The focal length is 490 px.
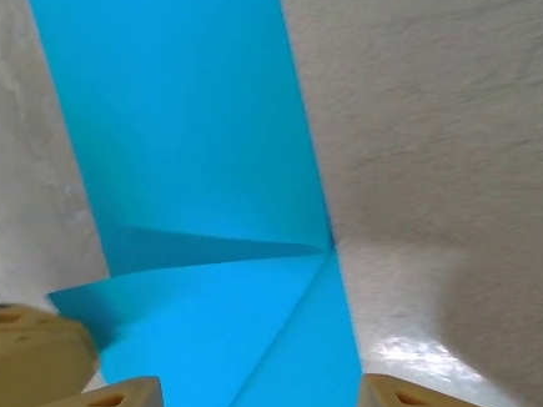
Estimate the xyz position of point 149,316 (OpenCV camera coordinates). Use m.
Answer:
(-0.040, 0.037, 0.159)

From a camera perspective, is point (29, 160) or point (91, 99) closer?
point (91, 99)

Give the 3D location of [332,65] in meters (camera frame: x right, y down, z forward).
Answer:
(0.012, -0.027, 0.099)

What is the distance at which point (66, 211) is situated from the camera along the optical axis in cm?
18.8

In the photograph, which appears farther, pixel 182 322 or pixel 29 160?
pixel 29 160

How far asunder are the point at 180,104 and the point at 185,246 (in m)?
0.042

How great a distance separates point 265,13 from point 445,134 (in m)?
0.046

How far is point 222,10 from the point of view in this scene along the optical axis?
113 millimetres

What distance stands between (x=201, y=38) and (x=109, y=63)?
0.041 metres

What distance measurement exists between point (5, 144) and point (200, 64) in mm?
130

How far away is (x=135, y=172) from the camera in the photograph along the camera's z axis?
152 millimetres

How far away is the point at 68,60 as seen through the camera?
159 mm

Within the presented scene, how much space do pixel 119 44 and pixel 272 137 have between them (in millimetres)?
60

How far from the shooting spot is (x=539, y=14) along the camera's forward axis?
7.5cm

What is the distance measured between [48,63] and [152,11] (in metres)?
0.061

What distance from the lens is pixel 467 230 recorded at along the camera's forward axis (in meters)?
0.090

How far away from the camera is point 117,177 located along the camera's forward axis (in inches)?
6.25

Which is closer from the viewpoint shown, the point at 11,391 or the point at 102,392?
the point at 102,392

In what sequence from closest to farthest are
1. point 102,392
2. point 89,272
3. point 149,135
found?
point 102,392, point 149,135, point 89,272

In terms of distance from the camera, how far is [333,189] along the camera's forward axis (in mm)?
106

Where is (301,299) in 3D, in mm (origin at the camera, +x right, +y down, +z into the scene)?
(7, 23, 120)

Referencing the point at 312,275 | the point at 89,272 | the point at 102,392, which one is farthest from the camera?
the point at 89,272

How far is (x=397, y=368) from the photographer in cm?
10.7
